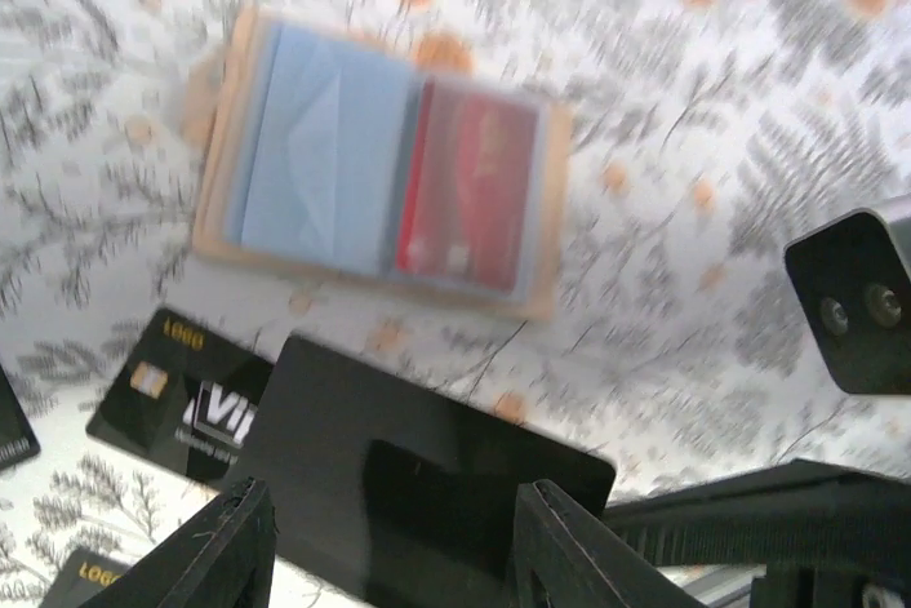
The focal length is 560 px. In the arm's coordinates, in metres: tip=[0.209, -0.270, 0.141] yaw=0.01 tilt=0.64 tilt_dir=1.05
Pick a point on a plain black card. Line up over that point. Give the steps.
Plain black card: at (418, 479)
Spot straight below the gripper: (351, 479)
Gap right in the image ≈ 0.015 m
Gap up in the image ≈ -0.001 m
Image right, in the arm's axes = (cos(yaw), sin(yaw)) = (cos(0.01), sin(0.01)) = (1.000, 0.010)
Image up, in the arm's axes = (-sin(yaw), cos(yaw)) = (-0.010, 1.000)
Move = gap right × image right + gap up × image up = 0.015 × (1.000, 0.010) + (-0.001) × (-0.010, 1.000) = (0.015, -0.001) m
New position = tip + move = (0.209, -0.270) + (0.015, -0.001) = (0.224, -0.271) m
Distance to move = √(0.015² + (-0.001)²) = 0.015 m
Lined up already (within 0.02 m)? 0.015 < 0.02, so yes
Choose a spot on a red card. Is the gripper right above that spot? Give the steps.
Red card: at (472, 187)
Spot straight below the gripper: (351, 479)
Gap right in the image ≈ 0.081 m
Gap up in the image ≈ 0.103 m
Image right, in the arm's axes = (cos(yaw), sin(yaw)) = (cos(0.01), sin(0.01)) = (1.000, 0.010)
Image up, in the arm's axes = (-sin(yaw), cos(yaw)) = (-0.010, 1.000)
Move = gap right × image right + gap up × image up = 0.081 × (1.000, 0.010) + 0.103 × (-0.010, 1.000) = (0.080, 0.104) m
New position = tip + move = (0.209, -0.270) + (0.080, 0.104) = (0.289, -0.166) m
Distance to move = √(0.080² + 0.104²) = 0.131 m
Lined up (within 0.02 m)? 0.131 ≥ 0.02, so no
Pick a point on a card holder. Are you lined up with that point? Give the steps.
Card holder: at (380, 169)
Spot straight below the gripper: (351, 479)
Gap right in the image ≈ 0.039 m
Gap up in the image ≈ 0.108 m
Image right, in the arm's axes = (cos(yaw), sin(yaw)) = (cos(0.01), sin(0.01)) = (1.000, 0.010)
Image up, in the arm's axes = (-sin(yaw), cos(yaw)) = (-0.010, 1.000)
Move = gap right × image right + gap up × image up = 0.039 × (1.000, 0.010) + 0.108 × (-0.010, 1.000) = (0.038, 0.108) m
New position = tip + move = (0.209, -0.270) + (0.038, 0.108) = (0.247, -0.162) m
Distance to move = √(0.038² + 0.108²) = 0.114 m
Lined up (within 0.02 m)? 0.114 ≥ 0.02, so no
